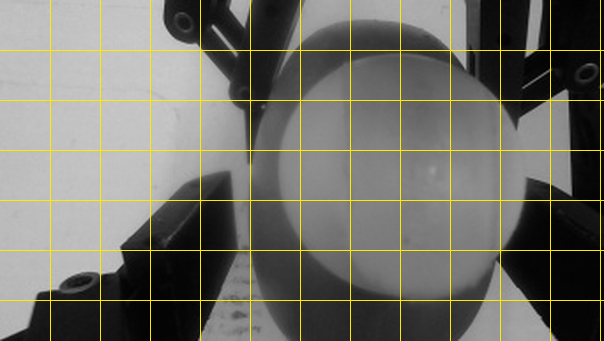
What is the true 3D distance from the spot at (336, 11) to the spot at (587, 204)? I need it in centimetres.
32.6 cm.

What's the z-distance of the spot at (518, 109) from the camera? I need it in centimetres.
9.8 cm.

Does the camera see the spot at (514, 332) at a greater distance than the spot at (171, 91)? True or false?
False.

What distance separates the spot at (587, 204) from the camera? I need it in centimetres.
38.3 cm.

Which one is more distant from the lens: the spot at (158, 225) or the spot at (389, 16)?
The spot at (389, 16).

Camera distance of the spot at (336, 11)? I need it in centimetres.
31.7 cm.

